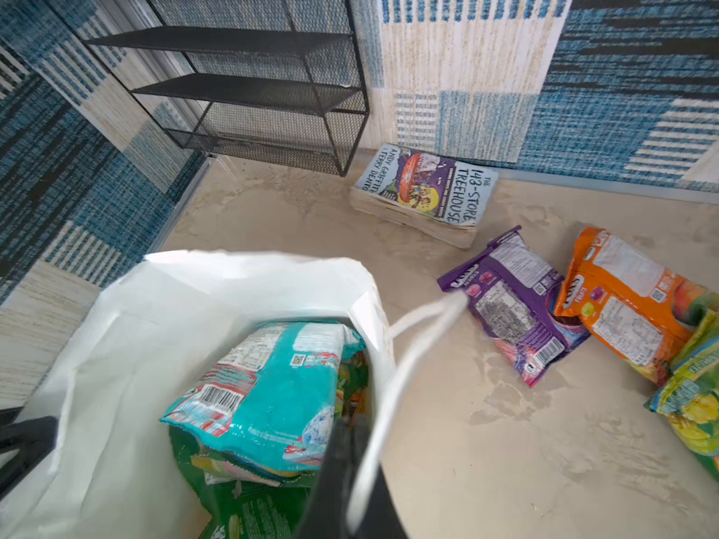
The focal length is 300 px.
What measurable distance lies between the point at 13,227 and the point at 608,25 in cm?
79.6

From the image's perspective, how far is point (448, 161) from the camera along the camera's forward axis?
49.0 centimetres

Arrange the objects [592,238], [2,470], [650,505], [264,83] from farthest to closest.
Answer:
[264,83]
[592,238]
[650,505]
[2,470]

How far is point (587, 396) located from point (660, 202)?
0.921ft

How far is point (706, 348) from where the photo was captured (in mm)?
310

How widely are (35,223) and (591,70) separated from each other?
2.583 feet

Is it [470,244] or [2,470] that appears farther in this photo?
[470,244]

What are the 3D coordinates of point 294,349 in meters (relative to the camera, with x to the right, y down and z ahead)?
(-0.043, 0.049, 0.197)

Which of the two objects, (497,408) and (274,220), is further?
(274,220)

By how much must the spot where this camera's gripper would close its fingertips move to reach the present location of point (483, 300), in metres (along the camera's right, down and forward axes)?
(0.154, -0.014, 0.280)

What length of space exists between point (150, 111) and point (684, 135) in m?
0.83

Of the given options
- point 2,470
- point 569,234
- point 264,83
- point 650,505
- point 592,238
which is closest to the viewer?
point 2,470

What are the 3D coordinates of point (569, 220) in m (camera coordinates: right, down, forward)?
(0.295, -0.065, 0.438)

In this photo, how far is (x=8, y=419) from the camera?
0.15 m

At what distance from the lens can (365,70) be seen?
0.46 metres

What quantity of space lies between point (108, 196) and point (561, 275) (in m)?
0.74

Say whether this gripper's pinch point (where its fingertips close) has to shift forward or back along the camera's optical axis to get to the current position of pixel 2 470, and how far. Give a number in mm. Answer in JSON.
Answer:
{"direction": "forward", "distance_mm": 45}

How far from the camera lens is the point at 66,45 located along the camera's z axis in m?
0.43

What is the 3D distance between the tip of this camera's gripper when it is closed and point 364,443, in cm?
1.7

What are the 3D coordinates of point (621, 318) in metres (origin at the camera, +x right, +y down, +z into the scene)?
(0.286, 0.050, 0.343)

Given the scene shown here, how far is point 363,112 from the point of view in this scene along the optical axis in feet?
1.56

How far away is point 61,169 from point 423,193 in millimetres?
567

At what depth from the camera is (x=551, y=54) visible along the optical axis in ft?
1.21

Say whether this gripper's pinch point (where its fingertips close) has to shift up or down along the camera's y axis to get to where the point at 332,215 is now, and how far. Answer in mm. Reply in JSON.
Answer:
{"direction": "up", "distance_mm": 135}

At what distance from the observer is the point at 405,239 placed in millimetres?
469

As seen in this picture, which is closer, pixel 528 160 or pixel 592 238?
pixel 592 238

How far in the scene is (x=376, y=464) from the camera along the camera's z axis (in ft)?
0.24
